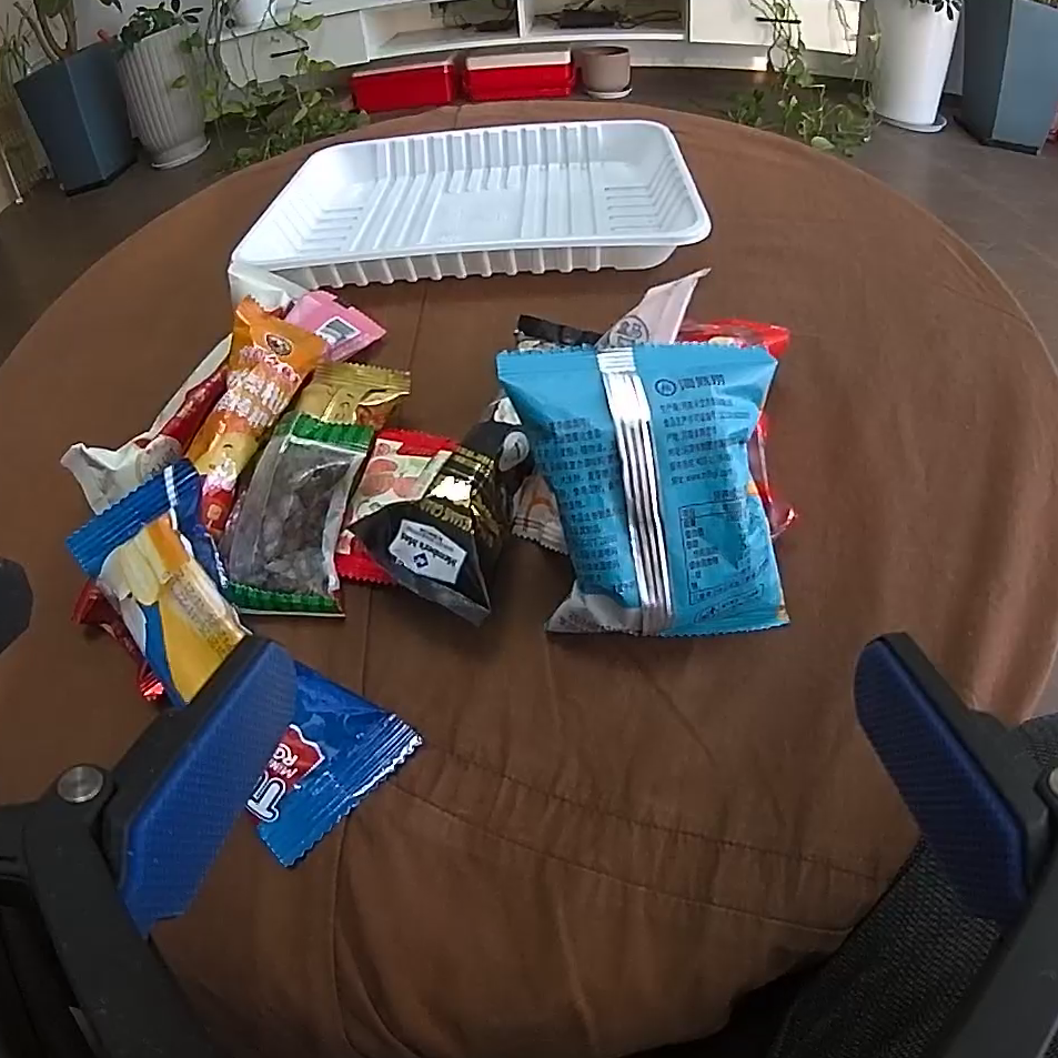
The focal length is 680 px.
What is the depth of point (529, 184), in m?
0.438
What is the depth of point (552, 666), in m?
0.198
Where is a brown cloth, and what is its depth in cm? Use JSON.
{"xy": [616, 834], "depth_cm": 16.1}
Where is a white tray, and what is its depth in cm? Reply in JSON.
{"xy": [567, 193], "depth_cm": 42.7}
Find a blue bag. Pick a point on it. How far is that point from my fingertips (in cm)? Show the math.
Where the fingertips would meet: pixel (581, 632), depth ≈ 12.9 cm
Blue bag: pixel (641, 433), depth ≈ 17.8 cm
Ahead = object depth - fingertip depth = 17.8 - 12.9 = 4.9 cm
Right of the fingertips ≈ 1.6 cm
Down from the fingertips ≈ -3.9 cm
Total distance = sqrt(ahead^2 + right^2 + down^2) = sqrt(4.9^2 + 1.6^2 + (-3.9)^2) = 6.5 cm
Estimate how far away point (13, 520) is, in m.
0.248
